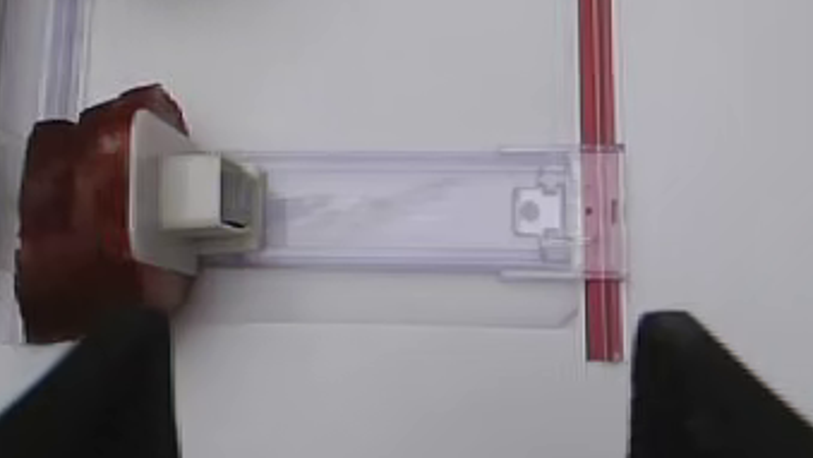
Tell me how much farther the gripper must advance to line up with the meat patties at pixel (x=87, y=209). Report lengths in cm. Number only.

16.0

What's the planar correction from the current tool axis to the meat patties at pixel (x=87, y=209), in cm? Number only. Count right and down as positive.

[-7.8, 6.4]

